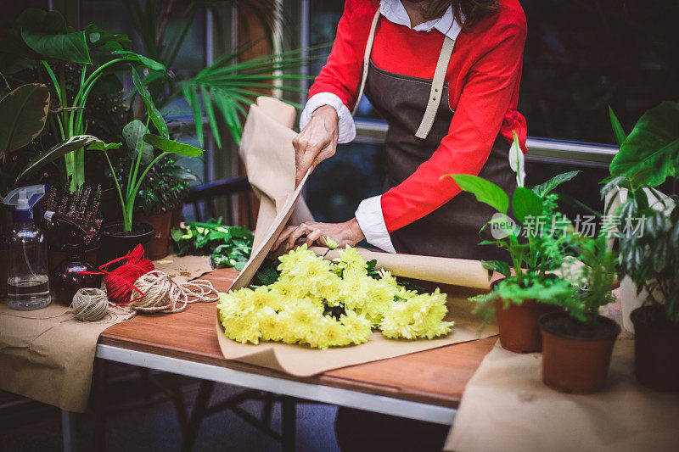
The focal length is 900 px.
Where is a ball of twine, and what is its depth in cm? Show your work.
Position in the image: (169, 293)
Edges: (131, 295), (218, 293)
Span in the image = sqrt((218 - 131)^2 + (295 - 293)^2) = 87 px
Actual span ≈ 17.5 cm
Distance = focal length * actual span / span in the image = 900 * 17.5 / 87 = 181.0 cm
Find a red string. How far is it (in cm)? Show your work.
Position in the image: (125, 276)
Edges: (108, 295), (143, 253)
Span in the image = sqrt((143 - 108)^2 + (295 - 253)^2) = 55 px
Actual span ≈ 11.2 cm
Distance = focal length * actual span / span in the image = 900 * 11.2 / 55 = 183.3 cm
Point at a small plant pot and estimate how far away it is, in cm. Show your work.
Position in the image: (576, 353)
Edges: (574, 319), (578, 393)
Span in the image = sqrt((578 - 574)^2 + (393 - 319)^2) = 74 px
Actual span ≈ 12.2 cm
Distance = focal length * actual span / span in the image = 900 * 12.2 / 74 = 148.4 cm
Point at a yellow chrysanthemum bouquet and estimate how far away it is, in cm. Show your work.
Position in the image: (329, 305)
Edges: (217, 305), (445, 305)
Span in the image = 445 - 217 = 228 px
Actual span ≈ 41.9 cm
Distance = focal length * actual span / span in the image = 900 * 41.9 / 228 = 165.4 cm
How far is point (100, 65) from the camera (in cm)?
198.1
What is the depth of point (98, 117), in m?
2.095
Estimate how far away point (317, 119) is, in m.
2.088
